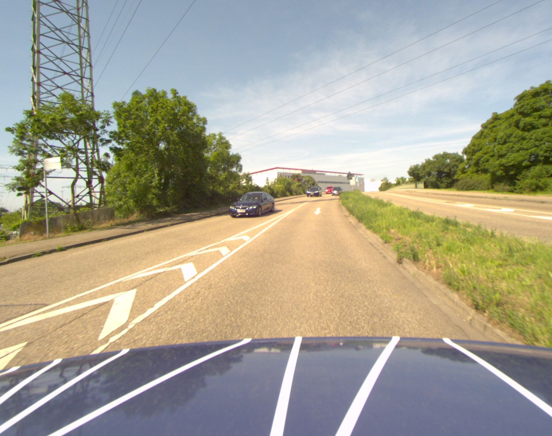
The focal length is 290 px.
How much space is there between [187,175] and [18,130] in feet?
30.2

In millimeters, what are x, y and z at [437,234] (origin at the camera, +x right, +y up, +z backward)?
(4076, -418, -6998)

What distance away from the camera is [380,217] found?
10.9m

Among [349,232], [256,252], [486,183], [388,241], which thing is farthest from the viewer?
[486,183]

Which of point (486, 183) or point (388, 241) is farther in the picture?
point (486, 183)

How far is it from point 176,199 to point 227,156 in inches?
437

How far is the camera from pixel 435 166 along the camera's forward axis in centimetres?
4517

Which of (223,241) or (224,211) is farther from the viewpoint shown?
(224,211)

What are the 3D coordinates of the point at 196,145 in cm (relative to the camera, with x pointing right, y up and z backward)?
(-533, 497, -1960)

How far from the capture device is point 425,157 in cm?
4760

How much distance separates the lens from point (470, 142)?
33.0 metres

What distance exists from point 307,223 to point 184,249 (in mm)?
5958

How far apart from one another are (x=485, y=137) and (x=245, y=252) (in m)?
36.8

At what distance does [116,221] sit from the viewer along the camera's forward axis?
17.1m

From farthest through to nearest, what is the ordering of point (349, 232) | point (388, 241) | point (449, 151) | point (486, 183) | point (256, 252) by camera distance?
1. point (449, 151)
2. point (486, 183)
3. point (349, 232)
4. point (256, 252)
5. point (388, 241)

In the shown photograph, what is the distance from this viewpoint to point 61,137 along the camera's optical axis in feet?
43.2

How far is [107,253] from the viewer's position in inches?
377

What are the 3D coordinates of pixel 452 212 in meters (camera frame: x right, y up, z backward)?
(8.01, 0.26, -12.45)

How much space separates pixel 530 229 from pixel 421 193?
70.7 feet

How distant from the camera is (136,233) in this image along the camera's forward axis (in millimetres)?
13009

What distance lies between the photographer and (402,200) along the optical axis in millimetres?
20093

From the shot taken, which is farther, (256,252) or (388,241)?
(256,252)

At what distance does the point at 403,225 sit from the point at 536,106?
28850 millimetres
